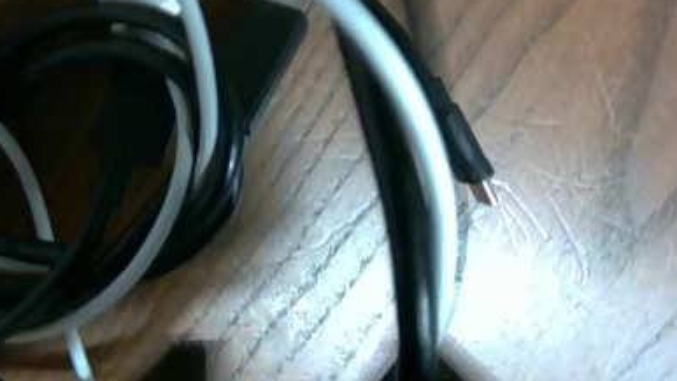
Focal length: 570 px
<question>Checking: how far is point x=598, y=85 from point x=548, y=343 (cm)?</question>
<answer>7.2 centimetres</answer>
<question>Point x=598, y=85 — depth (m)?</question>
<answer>0.152 metres</answer>
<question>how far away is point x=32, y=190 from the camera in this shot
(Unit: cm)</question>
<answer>11.6 centimetres</answer>
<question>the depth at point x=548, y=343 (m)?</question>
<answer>0.164 metres</answer>
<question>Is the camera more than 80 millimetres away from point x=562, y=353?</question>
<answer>yes</answer>
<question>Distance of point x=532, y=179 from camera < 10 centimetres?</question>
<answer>no</answer>
